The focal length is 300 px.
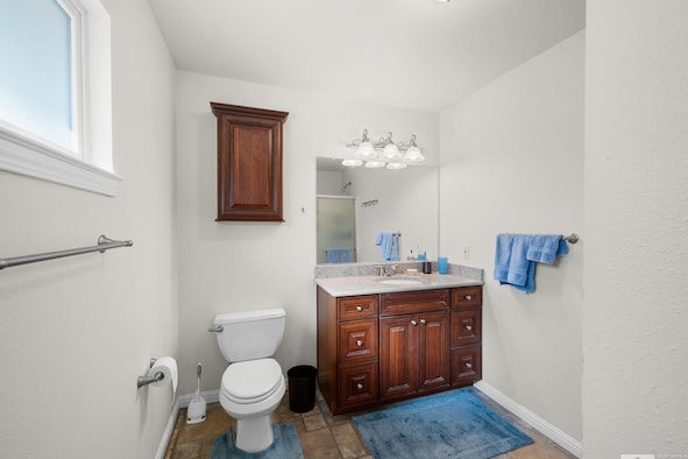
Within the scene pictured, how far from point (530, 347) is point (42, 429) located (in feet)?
8.11

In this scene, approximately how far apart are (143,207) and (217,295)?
99 centimetres

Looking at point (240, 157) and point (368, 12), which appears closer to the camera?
point (368, 12)

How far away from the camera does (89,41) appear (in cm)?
111

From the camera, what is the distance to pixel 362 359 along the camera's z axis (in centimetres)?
206

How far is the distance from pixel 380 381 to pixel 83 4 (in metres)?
2.46

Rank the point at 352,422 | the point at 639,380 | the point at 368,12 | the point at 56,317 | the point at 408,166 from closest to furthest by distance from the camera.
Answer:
1. the point at 639,380
2. the point at 56,317
3. the point at 368,12
4. the point at 352,422
5. the point at 408,166

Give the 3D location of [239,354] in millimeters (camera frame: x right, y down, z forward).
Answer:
(-744, 889, 2092)

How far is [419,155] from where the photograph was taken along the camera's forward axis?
107 inches

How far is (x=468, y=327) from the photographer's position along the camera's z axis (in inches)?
95.0

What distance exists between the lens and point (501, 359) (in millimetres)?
2294

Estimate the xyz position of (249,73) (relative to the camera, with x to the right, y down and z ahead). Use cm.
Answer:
(-72, -118, 226)

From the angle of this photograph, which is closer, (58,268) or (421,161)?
(58,268)

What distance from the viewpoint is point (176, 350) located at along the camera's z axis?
7.03 feet

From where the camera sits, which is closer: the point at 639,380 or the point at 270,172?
the point at 639,380

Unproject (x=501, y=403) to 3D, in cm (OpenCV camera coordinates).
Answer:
(120, 133, 225)

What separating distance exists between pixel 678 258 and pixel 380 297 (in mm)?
1740

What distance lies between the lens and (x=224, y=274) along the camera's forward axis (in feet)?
7.53

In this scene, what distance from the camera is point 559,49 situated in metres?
1.89

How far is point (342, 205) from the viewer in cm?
266

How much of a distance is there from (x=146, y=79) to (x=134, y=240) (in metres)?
0.85

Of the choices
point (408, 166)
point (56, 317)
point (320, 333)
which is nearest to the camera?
point (56, 317)

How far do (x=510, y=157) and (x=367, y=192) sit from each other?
1.17 metres
